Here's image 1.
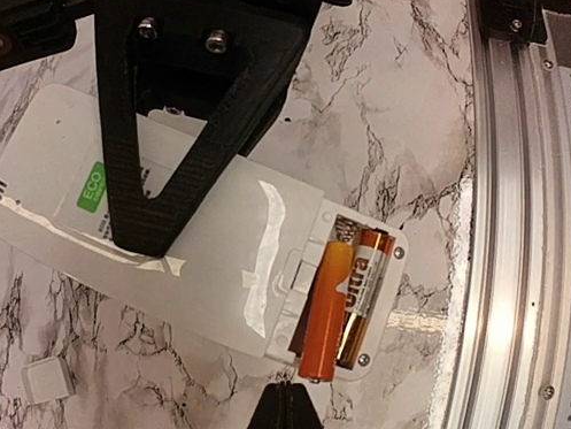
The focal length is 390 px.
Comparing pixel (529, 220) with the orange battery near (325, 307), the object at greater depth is pixel (529, 220).
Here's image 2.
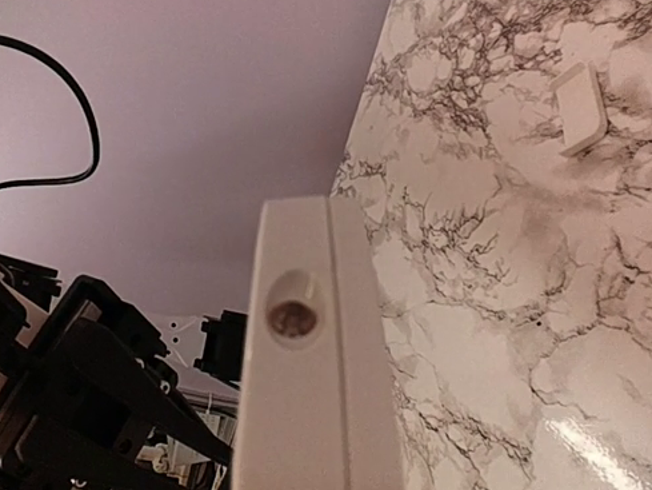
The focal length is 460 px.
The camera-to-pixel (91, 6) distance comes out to 59.8 cm.
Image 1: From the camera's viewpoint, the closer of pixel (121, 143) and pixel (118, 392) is pixel (121, 143).
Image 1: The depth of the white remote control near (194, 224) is 10.9 cm.
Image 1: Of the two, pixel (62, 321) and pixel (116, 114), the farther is pixel (62, 321).
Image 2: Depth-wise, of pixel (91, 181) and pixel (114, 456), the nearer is pixel (114, 456).
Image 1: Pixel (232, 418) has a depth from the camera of 25.3 cm.
